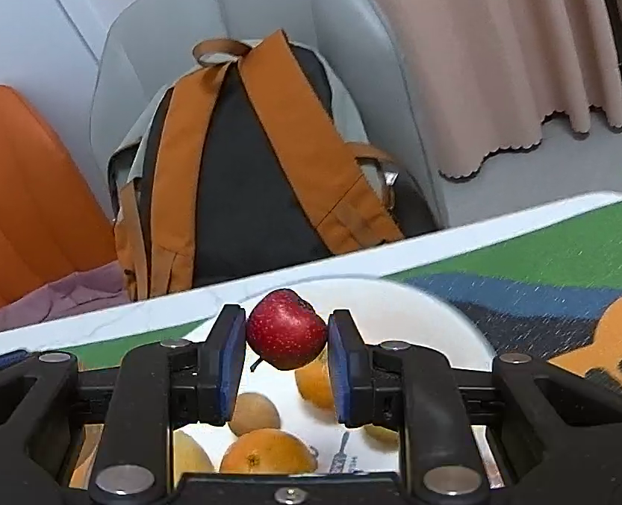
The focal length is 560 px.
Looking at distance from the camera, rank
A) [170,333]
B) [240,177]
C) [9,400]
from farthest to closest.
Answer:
[240,177], [170,333], [9,400]

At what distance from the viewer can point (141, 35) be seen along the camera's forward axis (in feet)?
2.322

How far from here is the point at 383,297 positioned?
0.264 m

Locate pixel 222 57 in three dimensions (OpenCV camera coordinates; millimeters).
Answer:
(-102, -224, 607)

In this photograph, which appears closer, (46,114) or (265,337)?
(265,337)

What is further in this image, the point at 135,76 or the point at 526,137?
the point at 526,137

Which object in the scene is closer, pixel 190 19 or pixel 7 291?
pixel 190 19

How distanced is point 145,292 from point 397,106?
0.352 meters

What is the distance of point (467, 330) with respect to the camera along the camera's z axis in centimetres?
22.5

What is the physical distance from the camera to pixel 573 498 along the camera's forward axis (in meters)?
0.054

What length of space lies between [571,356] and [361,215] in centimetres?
33.6

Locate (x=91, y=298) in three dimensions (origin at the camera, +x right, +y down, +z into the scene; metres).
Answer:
(-0.416, 0.094, 1.006)

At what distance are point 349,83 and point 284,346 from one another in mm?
494

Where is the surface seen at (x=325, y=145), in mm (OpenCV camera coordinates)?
(15, -108, 553)

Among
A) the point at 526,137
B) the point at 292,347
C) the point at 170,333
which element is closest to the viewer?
the point at 292,347

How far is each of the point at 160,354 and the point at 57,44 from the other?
3.200ft

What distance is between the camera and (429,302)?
0.808 ft

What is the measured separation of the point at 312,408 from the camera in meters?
0.271

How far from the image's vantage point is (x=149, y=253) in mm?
627

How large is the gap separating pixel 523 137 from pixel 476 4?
40.0cm

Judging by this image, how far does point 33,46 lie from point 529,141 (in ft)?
4.062

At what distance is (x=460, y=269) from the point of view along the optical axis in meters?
0.306

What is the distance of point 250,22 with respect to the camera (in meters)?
0.652
